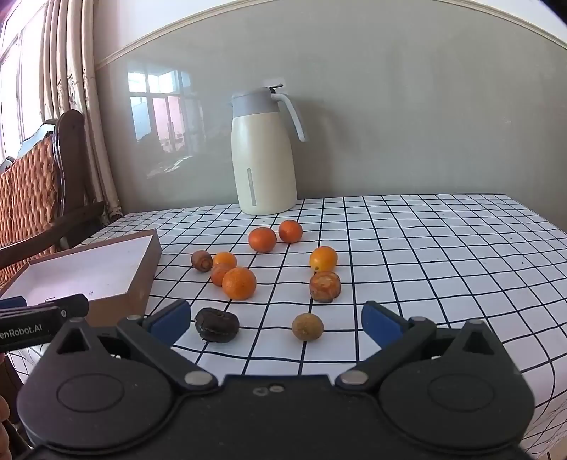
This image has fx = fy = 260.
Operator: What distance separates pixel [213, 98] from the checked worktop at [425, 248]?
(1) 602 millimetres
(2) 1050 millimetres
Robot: 1
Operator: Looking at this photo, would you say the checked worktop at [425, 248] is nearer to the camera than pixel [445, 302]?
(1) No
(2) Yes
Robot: 1
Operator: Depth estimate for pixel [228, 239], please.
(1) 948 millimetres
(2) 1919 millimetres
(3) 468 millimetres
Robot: 3
